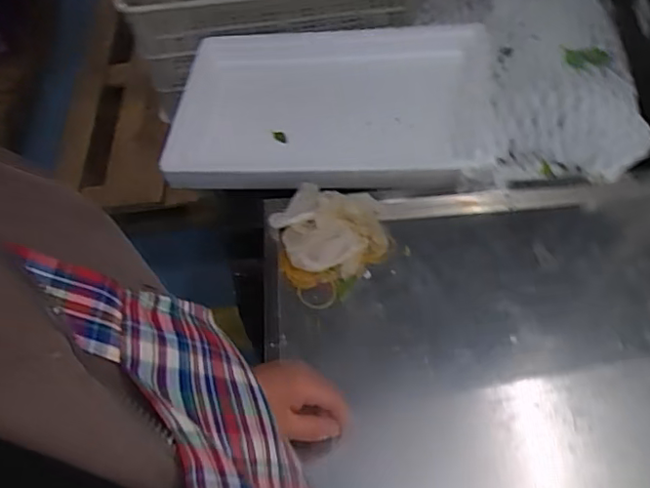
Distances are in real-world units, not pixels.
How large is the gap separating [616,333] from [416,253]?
235 millimetres

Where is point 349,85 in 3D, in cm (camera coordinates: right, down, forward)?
(3.9, -24.7, 91.7)

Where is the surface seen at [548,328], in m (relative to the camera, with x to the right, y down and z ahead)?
(0.245, 0.093, 0.646)

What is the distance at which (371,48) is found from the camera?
0.938m

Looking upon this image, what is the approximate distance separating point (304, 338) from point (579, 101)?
449mm

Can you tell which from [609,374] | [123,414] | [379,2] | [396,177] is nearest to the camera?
[123,414]

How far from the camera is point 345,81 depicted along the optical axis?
92.2cm

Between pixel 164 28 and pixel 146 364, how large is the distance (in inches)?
38.31

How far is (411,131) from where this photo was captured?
0.844 metres

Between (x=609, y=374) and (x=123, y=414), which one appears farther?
(x=609, y=374)

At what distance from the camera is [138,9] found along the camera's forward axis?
109.6cm

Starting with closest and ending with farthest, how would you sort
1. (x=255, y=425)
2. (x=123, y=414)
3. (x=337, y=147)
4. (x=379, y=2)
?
1. (x=123, y=414)
2. (x=255, y=425)
3. (x=337, y=147)
4. (x=379, y=2)

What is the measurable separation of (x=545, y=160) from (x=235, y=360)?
592mm

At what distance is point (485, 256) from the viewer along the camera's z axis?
696 millimetres

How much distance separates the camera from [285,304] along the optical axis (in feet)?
2.217

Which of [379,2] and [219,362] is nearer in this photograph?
[219,362]

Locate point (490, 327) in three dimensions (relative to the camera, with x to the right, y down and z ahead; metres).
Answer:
(0.183, 0.093, 0.652)

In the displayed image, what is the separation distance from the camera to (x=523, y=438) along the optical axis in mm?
581

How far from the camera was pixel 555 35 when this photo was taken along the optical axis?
0.868m

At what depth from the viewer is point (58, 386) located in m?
0.214

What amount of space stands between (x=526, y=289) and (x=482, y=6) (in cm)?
54.4

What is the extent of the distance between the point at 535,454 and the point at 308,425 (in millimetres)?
224

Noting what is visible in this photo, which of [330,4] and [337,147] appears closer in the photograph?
[337,147]
